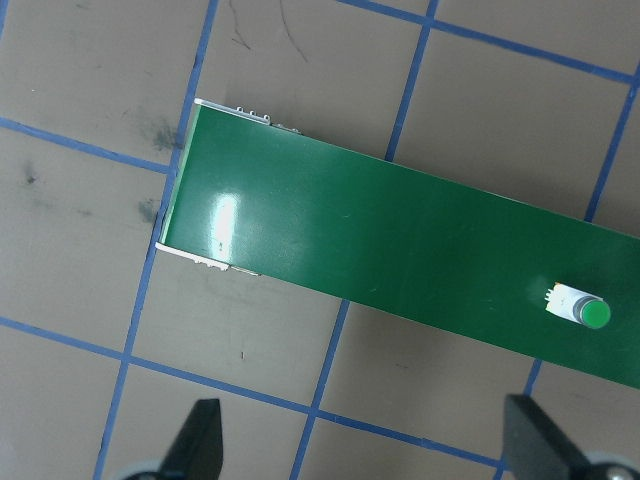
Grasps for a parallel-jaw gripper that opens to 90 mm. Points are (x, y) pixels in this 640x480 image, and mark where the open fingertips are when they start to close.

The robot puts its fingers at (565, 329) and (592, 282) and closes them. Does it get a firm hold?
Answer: Yes

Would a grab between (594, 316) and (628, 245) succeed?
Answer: No

